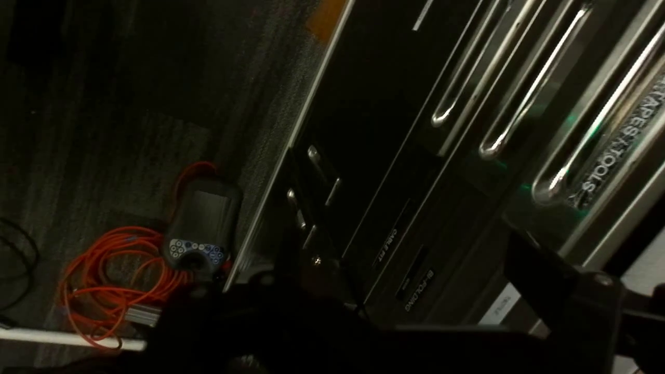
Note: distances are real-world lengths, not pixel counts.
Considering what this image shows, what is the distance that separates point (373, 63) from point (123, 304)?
961 mm

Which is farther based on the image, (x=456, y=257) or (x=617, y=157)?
(x=456, y=257)

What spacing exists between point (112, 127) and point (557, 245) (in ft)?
3.302

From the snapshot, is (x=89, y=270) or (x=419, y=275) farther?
(x=89, y=270)

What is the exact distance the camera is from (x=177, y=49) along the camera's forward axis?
90.6 centimetres

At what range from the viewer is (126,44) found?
2.863 feet

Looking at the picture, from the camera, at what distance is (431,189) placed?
1.293ft

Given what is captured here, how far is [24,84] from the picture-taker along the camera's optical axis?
853 millimetres

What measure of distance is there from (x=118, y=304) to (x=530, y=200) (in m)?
1.175

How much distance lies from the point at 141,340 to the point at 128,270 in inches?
10.74

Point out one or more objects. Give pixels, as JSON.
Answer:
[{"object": "orange cable coil", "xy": [119, 270]}]

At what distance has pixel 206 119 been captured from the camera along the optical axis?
1004 millimetres

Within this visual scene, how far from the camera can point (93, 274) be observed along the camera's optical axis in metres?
1.089

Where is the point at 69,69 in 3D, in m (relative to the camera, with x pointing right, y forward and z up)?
(-0.599, 0.864, 0.270)

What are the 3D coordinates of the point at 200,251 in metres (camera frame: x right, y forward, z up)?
(-0.373, 1.068, -0.176)

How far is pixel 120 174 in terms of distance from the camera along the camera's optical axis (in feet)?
3.298

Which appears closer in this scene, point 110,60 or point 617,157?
point 617,157

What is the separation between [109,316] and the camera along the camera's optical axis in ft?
3.692
